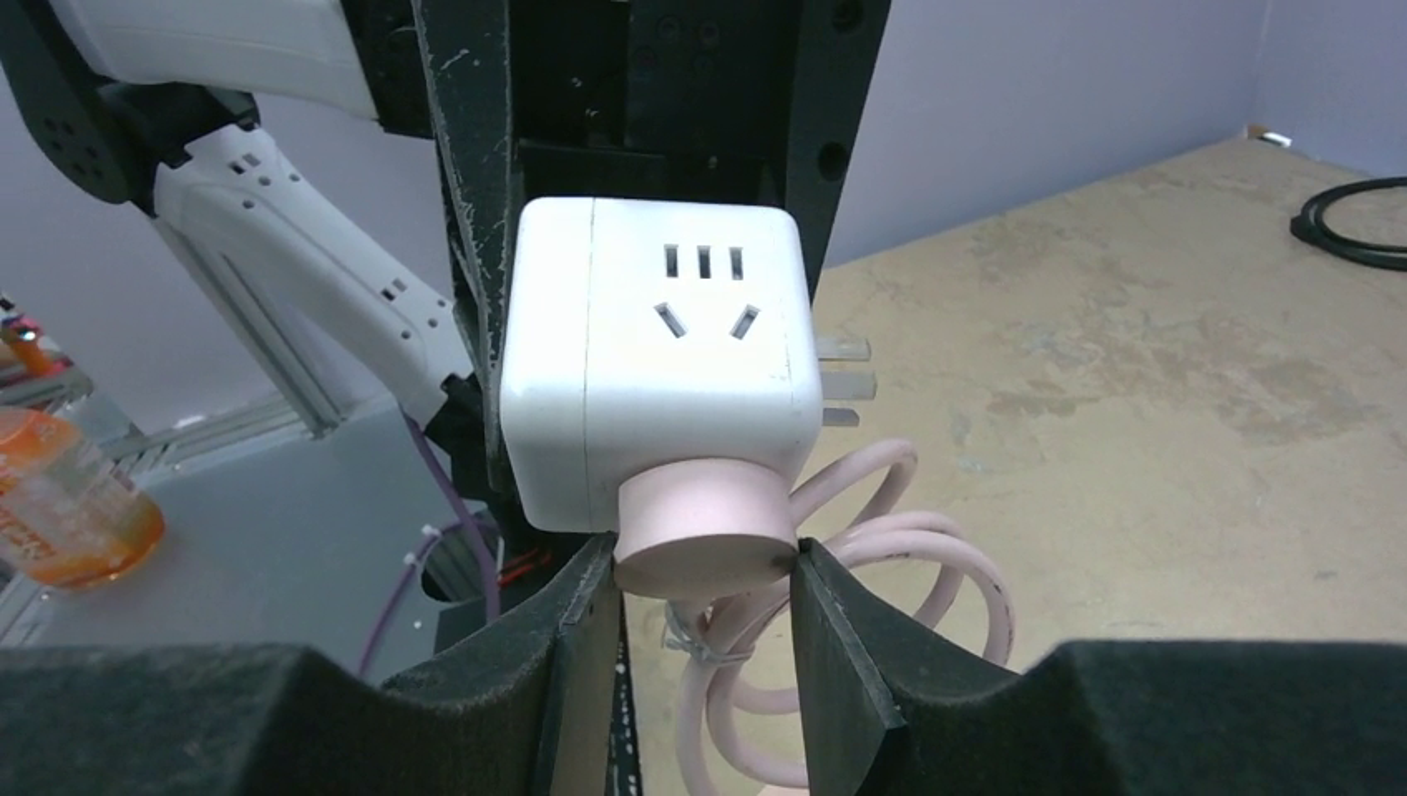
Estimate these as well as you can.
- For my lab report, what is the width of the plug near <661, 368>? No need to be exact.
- 2 inches
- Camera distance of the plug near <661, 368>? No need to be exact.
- 5 inches
